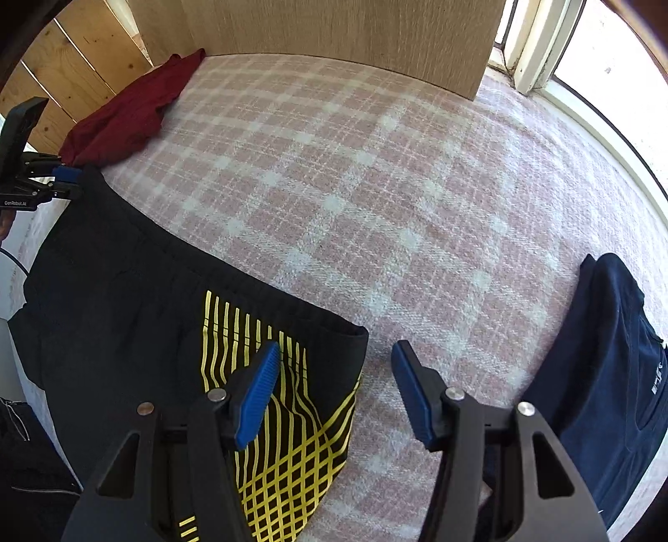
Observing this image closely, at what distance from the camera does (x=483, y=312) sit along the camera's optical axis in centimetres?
12.1

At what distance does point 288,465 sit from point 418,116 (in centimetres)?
23.9

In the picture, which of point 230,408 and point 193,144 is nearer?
point 230,408

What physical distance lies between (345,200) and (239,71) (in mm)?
220

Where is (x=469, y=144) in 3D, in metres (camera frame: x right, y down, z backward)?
(0.097, -0.096, -0.147)

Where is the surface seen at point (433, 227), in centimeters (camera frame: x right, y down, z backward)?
(5.6, -2.9, -13.5)

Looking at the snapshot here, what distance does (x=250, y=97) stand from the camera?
0.595 ft

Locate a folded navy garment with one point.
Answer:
(617, 375)

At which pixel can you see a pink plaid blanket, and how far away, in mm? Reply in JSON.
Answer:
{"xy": [375, 187], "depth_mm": 145}

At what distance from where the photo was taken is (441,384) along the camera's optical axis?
8.2cm

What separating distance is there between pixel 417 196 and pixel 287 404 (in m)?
0.13

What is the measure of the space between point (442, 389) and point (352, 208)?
105 millimetres

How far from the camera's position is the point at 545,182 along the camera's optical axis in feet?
0.44

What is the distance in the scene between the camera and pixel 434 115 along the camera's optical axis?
155 mm

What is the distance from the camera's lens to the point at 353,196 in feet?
0.47

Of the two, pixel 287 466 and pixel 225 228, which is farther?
pixel 225 228

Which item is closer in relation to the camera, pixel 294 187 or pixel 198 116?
pixel 294 187

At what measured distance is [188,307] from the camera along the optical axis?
0.14m

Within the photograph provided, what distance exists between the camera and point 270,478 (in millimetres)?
106
